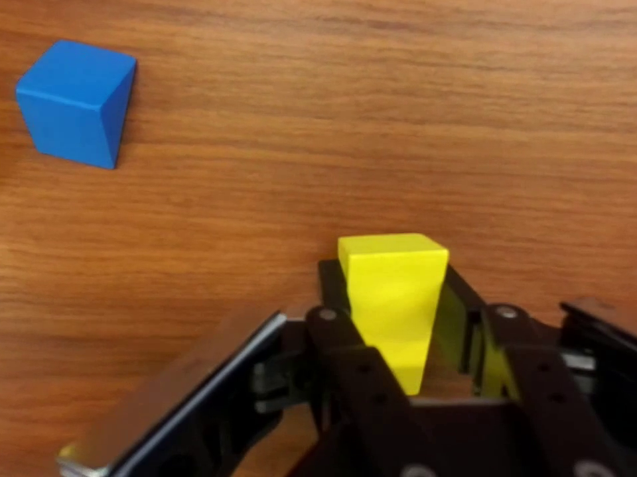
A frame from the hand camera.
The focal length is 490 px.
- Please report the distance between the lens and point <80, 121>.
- 6.3 inches
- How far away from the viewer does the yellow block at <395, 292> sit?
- 6.1 inches
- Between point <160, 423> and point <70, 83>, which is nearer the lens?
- Point <160, 423>
